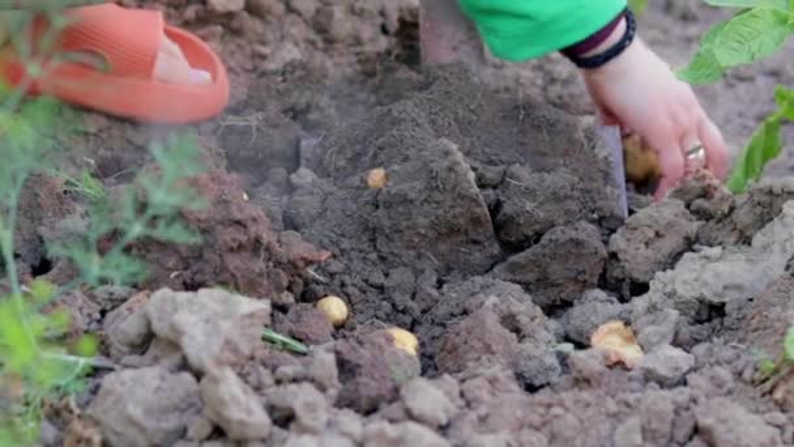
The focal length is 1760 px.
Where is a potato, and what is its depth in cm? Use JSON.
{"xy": [640, 161], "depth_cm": 158.6}
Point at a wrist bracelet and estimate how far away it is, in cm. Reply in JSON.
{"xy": [610, 50], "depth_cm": 152.7}
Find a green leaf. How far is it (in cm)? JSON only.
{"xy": [756, 154], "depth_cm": 154.5}
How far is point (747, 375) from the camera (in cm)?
118.4
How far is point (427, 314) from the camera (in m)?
1.325
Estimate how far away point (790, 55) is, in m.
1.937
